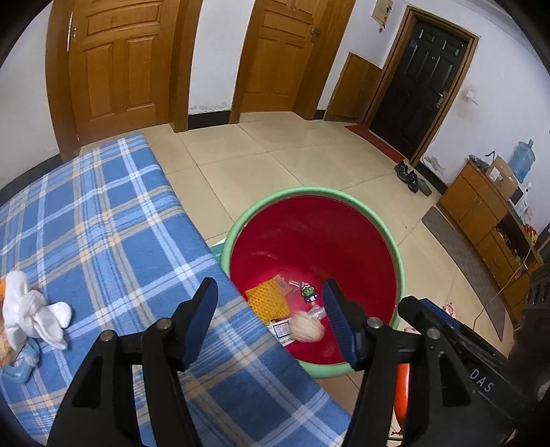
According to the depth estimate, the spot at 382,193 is 56.2 inches from the camera.
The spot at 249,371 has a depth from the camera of 5.1 inches.
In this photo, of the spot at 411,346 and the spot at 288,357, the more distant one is the spot at 288,357.
